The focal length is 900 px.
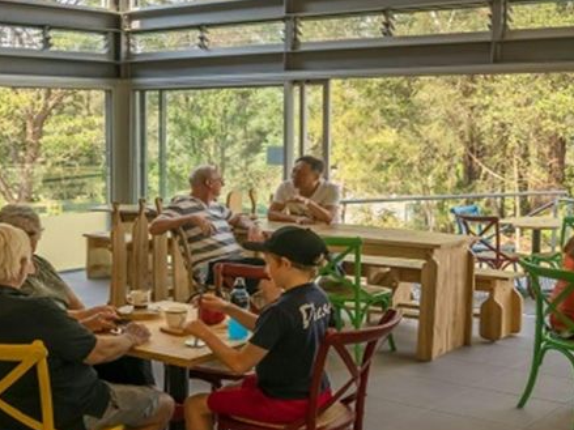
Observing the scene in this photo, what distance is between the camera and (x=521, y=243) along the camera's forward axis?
10953mm

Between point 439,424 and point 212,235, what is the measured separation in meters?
1.88

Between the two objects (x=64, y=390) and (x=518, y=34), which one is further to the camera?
(x=518, y=34)

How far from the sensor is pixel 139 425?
3429 millimetres

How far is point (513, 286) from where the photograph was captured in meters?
6.77

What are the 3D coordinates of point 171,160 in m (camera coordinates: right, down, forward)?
(-1.25, -0.60, 9.74)

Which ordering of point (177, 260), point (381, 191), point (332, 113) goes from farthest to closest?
point (381, 191), point (332, 113), point (177, 260)

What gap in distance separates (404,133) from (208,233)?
5402mm

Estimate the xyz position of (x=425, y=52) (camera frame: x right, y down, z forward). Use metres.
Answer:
(1.16, -1.36, 7.76)

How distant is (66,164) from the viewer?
31.3ft

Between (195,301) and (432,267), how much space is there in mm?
2224

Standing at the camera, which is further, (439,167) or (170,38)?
(439,167)

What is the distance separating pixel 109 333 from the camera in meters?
3.54

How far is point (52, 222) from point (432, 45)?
4.29 m

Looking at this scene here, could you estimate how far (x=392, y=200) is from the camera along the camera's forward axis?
8.96 meters

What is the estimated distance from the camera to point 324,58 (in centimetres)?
840

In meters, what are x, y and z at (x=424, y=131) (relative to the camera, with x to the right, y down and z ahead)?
(1.64, -1.00, 11.04)

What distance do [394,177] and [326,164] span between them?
2.39 meters

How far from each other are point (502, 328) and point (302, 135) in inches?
113

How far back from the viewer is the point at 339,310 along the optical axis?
5.60m

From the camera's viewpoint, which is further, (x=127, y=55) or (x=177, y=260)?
(x=127, y=55)

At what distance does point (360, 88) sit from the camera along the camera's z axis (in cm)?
923

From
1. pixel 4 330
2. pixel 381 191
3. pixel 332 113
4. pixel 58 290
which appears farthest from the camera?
pixel 381 191
